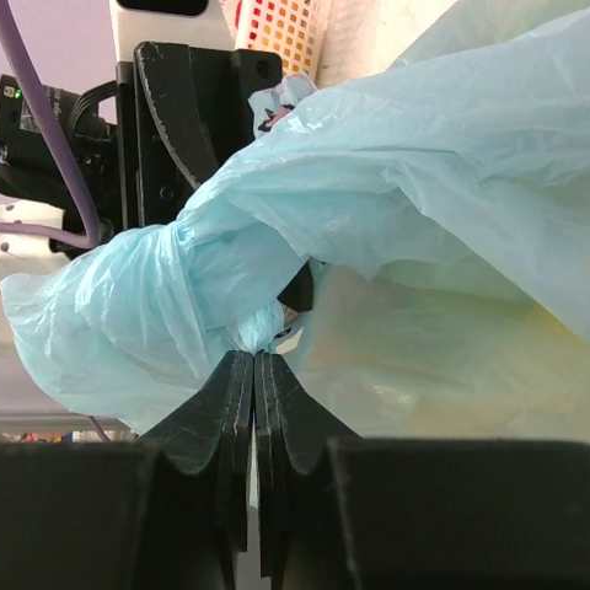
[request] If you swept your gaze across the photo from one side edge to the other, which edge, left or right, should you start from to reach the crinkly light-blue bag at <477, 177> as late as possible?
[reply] Left.
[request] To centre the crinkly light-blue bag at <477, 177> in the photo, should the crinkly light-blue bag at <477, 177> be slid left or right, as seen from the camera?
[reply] Left.
